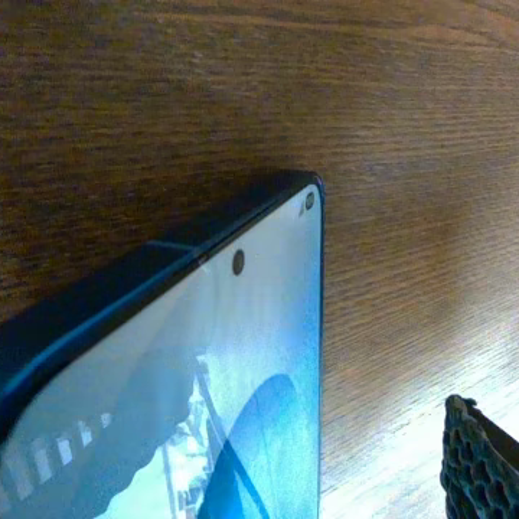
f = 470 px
I want to know the distance between the gripper fingertips and the phone near (126, 408). I need it in cm. Round it. Just the number. 5
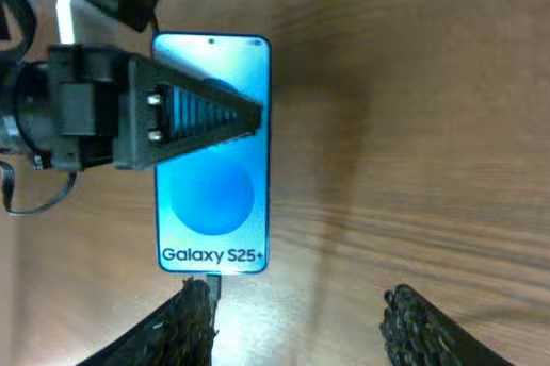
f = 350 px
I want to know the distance between the gripper fingertips and the phone near (212, 183). I need it in cm. Round it. Just the number. 12
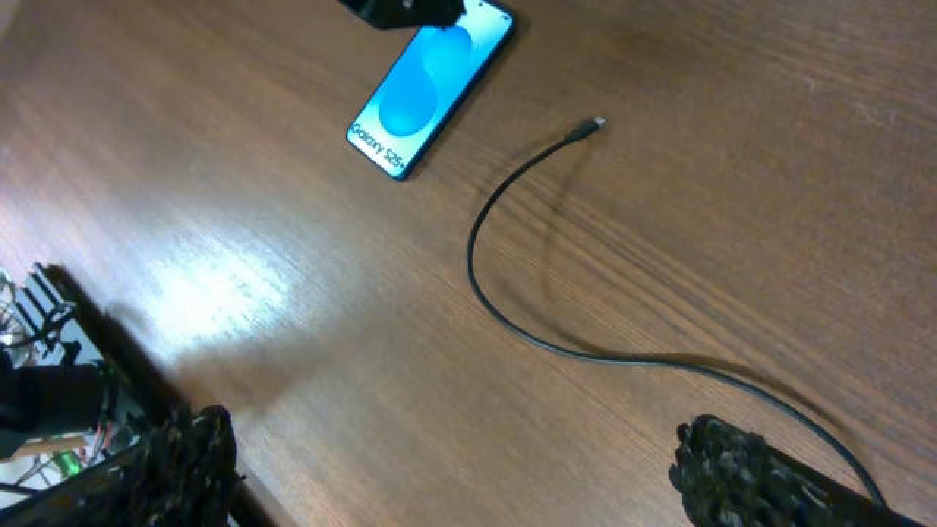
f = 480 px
I want to know the distance between the gripper fingertips and the phone near (447, 57). I need it in cm. Round it. Just the number. 36
